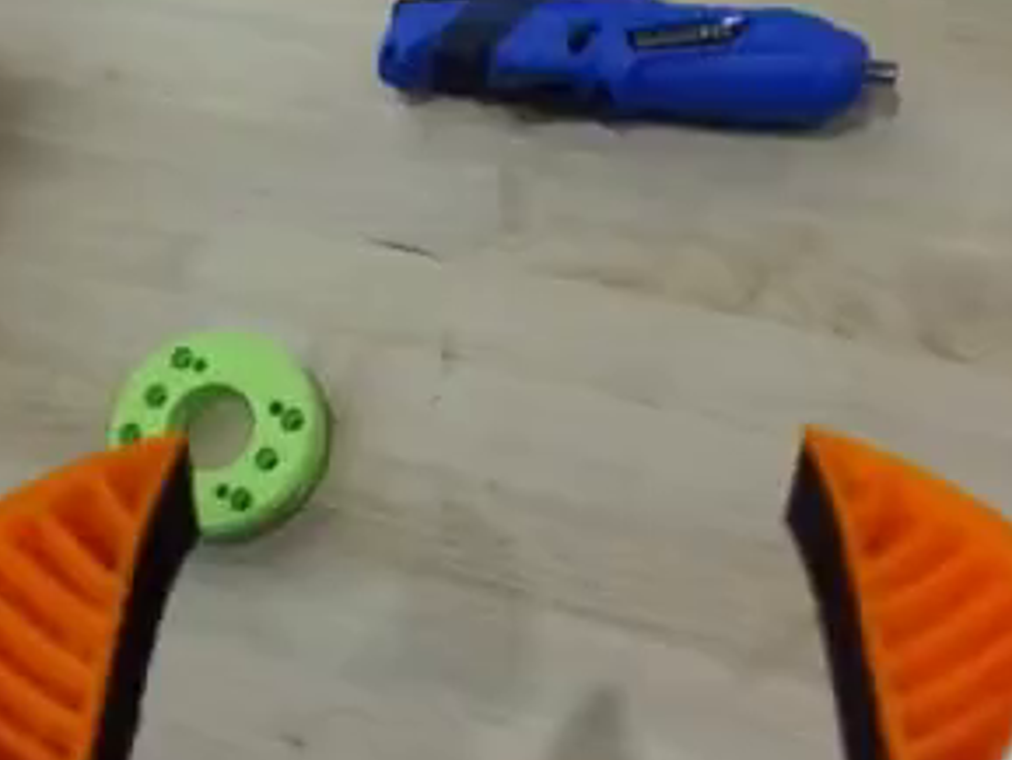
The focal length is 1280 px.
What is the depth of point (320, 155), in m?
0.59
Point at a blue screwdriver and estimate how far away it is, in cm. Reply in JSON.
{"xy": [632, 54], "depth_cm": 52.8}
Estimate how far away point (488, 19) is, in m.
0.55
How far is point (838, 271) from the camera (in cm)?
52.8
